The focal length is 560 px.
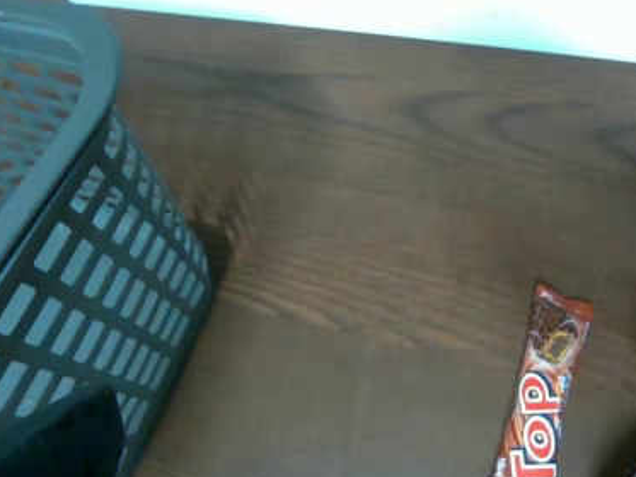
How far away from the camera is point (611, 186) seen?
19.60 inches

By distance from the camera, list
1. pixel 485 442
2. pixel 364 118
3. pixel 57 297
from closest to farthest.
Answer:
pixel 57 297, pixel 485 442, pixel 364 118

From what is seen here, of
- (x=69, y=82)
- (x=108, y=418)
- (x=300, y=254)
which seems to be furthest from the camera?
(x=300, y=254)

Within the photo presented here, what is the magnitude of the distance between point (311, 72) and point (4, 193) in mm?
338

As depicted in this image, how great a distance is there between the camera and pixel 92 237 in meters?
0.339

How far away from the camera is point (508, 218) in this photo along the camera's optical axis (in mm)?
508

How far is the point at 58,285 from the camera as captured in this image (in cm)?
32.2

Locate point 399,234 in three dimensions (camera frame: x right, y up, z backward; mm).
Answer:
(79, 4, -528)

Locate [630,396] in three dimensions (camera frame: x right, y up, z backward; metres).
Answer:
(0.249, -0.127, -0.421)

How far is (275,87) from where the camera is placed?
64.4cm

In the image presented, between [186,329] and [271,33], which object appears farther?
[271,33]

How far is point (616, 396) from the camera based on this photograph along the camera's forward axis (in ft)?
1.388

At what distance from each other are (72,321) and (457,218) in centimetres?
33.6

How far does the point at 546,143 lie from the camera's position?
1.746 feet

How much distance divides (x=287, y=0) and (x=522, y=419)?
0.522 m

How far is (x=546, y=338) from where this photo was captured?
0.439 m

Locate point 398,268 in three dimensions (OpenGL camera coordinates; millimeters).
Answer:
(76, -28, -514)

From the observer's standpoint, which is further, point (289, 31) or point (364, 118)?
point (289, 31)

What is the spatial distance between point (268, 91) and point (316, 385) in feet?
1.118

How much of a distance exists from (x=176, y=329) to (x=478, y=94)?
0.382 meters

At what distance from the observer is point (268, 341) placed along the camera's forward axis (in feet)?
1.685

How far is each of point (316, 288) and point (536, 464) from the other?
0.238 metres

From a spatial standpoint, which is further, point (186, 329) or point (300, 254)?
point (300, 254)
